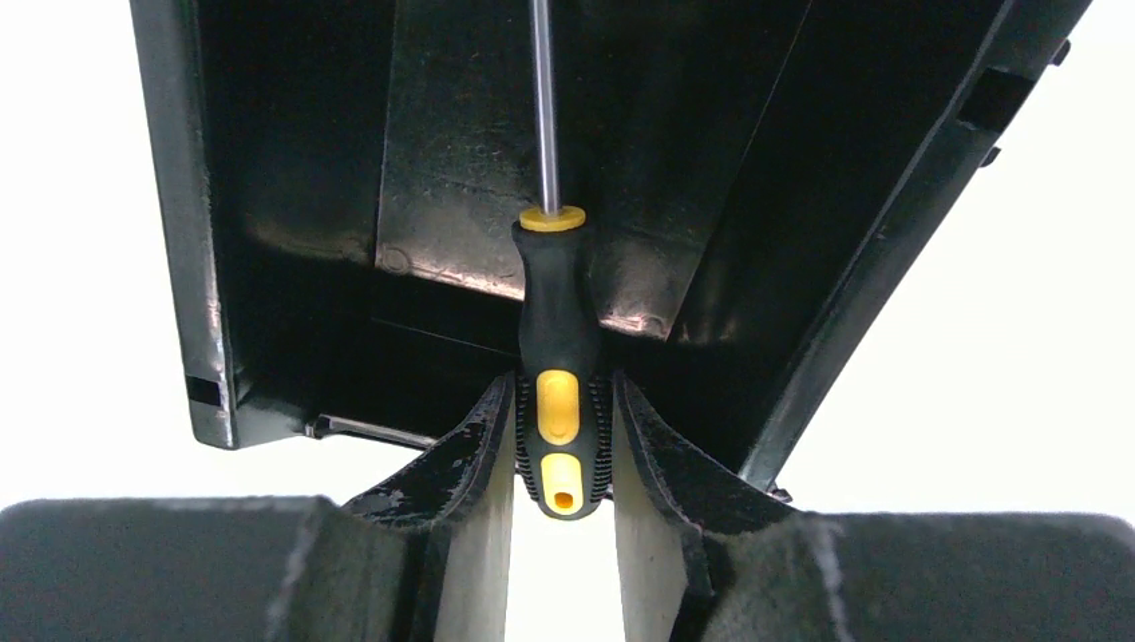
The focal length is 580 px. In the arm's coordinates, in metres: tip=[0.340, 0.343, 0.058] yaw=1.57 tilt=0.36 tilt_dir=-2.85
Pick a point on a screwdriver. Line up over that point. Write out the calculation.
Screwdriver: pixel (561, 391)
Spot straight below the gripper: (566, 386)
Error right in the image ≈ 0.001 m
Error up in the image ≈ 0.011 m
Image right, in the arm's axes = (cos(yaw), sin(yaw)) = (cos(1.57), sin(1.57)) = (0.001, 1.000)
Image up, in the arm's axes = (-sin(yaw), cos(yaw)) = (-1.000, 0.001)
Move = error right * image right + error up * image up = 0.001 * (0.001, 1.000) + 0.011 * (-1.000, 0.001) = (-0.011, 0.001) m
Target = tip + move = (0.340, 0.343) + (-0.011, 0.001) = (0.329, 0.344) m
Distance to move = sqrt((-0.011)^2 + 0.001^2) = 0.011 m
Lined up to begin with (within 0.02 m)? 0.011 < 0.02, so yes
